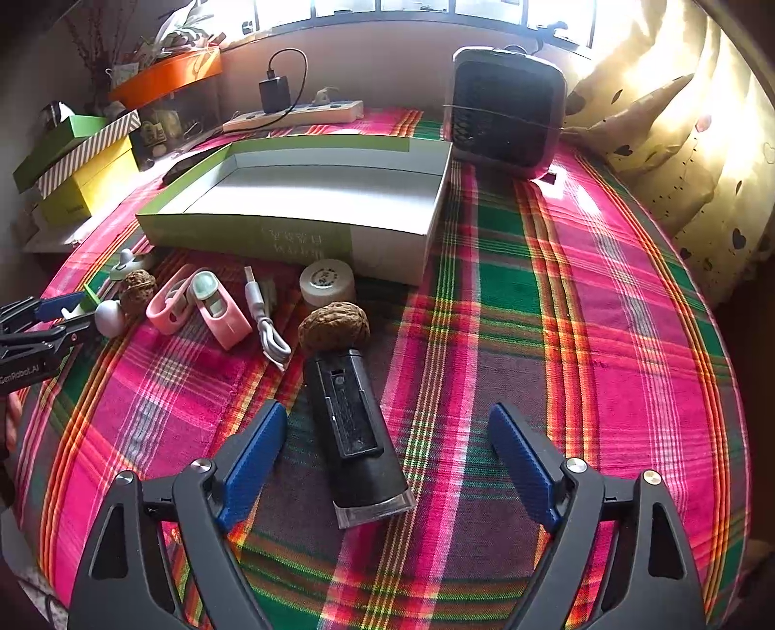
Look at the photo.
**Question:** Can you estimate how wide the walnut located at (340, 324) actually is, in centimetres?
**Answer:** around 1.8 centimetres

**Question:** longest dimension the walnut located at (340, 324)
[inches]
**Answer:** around 1.1 inches

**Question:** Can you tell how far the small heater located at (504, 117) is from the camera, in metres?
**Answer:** around 0.209 metres

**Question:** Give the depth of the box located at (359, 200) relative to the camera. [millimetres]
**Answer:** around 218 millimetres

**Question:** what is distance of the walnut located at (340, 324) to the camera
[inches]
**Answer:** around 4.5 inches

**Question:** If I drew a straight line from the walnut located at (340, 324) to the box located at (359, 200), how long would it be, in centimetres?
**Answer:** around 14.1 centimetres

